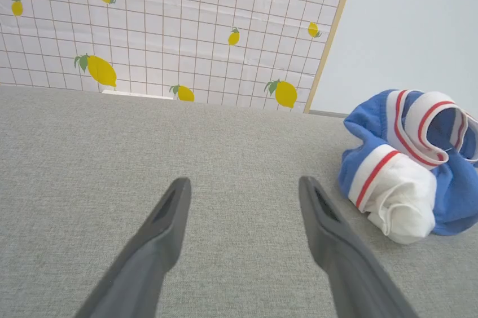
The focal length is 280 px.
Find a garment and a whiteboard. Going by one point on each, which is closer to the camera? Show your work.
Garment: pixel (411, 182), depth ≈ 20.2 cm
Whiteboard: pixel (458, 34), depth ≈ 88.3 cm
Depths: 20.2 < 88.3
Answer: garment
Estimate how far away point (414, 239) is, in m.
0.207
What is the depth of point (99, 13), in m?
0.721
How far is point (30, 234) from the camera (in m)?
0.189
